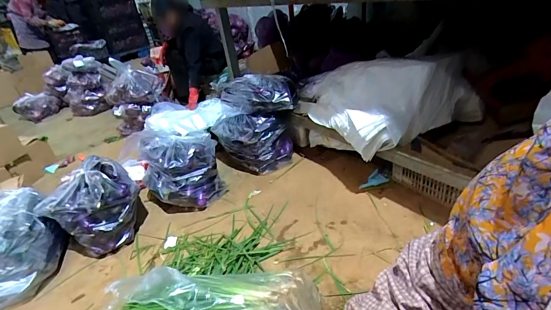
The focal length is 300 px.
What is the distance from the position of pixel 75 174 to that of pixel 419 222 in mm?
1354

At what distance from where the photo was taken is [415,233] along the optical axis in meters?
1.055

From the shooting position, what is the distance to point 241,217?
1242 mm

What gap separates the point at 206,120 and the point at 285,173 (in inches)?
19.89

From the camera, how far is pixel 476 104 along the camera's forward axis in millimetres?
1183

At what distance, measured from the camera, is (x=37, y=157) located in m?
1.796

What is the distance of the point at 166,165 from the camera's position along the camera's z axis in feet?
4.006

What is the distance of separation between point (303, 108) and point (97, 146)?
4.756 ft

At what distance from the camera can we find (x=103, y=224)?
1.114 m

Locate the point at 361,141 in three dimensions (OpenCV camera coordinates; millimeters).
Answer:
(305, -46, 1065)

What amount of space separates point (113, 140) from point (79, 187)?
106.4 centimetres

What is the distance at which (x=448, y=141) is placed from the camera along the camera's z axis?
116.8 centimetres

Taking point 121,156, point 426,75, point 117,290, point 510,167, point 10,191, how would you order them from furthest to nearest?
point 121,156 > point 10,191 > point 426,75 > point 117,290 > point 510,167

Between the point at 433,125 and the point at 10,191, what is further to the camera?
the point at 10,191

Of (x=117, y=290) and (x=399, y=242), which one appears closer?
(x=117, y=290)

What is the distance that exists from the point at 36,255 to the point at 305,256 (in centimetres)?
94.2

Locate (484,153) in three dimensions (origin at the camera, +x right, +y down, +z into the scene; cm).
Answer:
(76.1, -0.6, 108.8)

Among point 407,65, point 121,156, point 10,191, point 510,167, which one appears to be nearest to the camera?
point 510,167

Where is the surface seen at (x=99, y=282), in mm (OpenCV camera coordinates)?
(-634, 456, 1074)

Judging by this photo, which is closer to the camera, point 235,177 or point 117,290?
point 117,290

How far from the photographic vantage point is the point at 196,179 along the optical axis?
4.195ft

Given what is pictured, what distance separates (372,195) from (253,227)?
51.1cm

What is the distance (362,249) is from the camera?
3.333 feet
